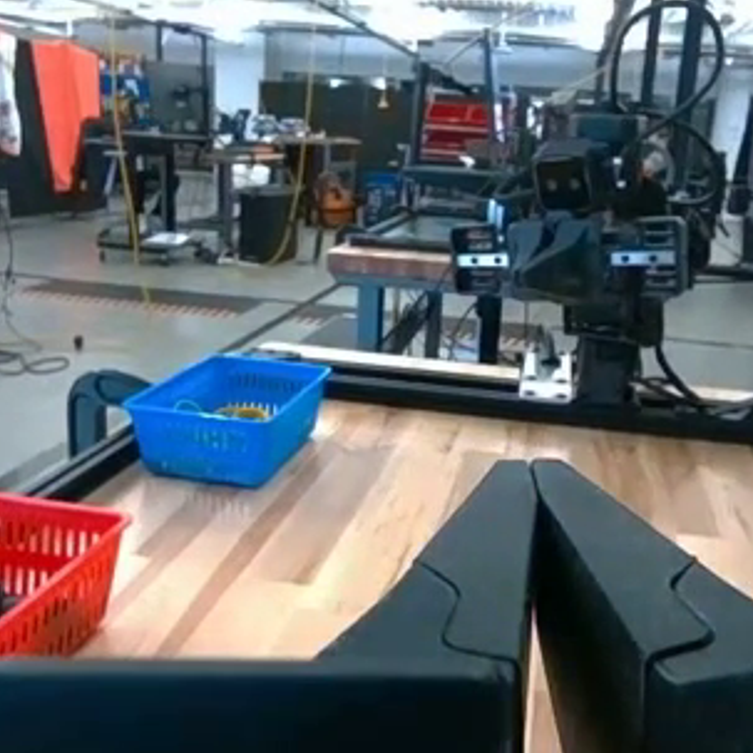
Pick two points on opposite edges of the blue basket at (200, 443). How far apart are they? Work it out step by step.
True size: about 14.6 cm
Edges: (125, 406), (312, 430)
Size in pixels = sqrt((312 - 125)^2 + (430 - 406)^2) = 189 px
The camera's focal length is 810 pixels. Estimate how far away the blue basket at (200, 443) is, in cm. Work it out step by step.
Distance from the camera = focal length * true size / size in pixels = 810 * 14.6 / 189 = 62.6 cm
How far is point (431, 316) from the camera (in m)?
2.999
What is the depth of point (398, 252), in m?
1.881
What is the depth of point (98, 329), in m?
4.052
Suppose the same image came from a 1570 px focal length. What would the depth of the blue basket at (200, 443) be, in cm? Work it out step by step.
Distance from the camera = focal length * true size / size in pixels = 1570 * 14.6 / 189 = 121.3 cm
